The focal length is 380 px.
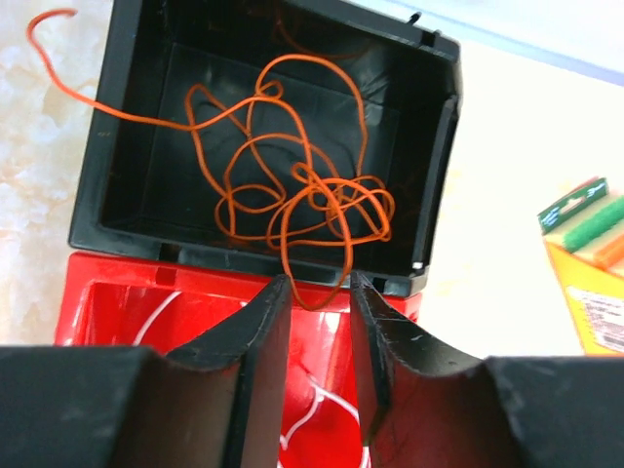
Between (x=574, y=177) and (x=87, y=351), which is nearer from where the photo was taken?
(x=87, y=351)

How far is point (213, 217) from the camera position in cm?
22.3

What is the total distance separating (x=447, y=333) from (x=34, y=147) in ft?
0.924

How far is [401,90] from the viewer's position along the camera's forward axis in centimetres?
21.3

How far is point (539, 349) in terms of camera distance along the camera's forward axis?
301 mm

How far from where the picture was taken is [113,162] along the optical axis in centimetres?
14.4

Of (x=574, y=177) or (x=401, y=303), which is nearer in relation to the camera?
(x=401, y=303)

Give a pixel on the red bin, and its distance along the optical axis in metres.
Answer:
(117,311), 0.195 metres

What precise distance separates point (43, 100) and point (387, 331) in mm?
214

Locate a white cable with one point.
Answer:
(307, 415)

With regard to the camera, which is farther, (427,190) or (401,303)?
(427,190)

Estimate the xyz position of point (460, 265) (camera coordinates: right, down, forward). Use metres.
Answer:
(0.104, 0.022, 0.275)

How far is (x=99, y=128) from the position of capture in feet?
0.449

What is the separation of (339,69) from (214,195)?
0.099 m

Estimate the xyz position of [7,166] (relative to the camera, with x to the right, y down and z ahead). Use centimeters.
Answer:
(-16.1, -3.5, 19.5)

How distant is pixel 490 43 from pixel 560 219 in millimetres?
142

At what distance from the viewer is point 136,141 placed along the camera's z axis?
0.176 m

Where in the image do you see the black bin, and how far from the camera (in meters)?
[117, 156], 0.148 meters

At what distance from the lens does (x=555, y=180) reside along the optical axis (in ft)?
0.957

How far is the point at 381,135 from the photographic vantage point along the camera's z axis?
24.4cm
